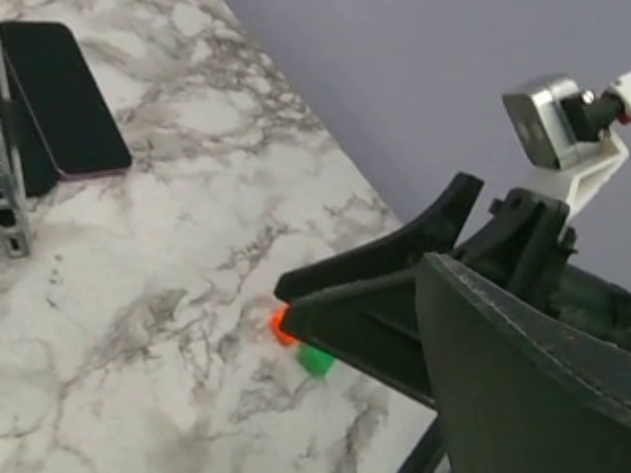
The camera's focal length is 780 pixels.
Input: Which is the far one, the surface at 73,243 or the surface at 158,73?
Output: surface at 158,73
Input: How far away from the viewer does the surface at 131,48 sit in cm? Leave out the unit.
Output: 67.6
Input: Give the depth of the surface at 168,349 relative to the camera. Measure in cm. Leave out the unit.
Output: 53.7
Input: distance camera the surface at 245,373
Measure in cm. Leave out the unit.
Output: 57.1
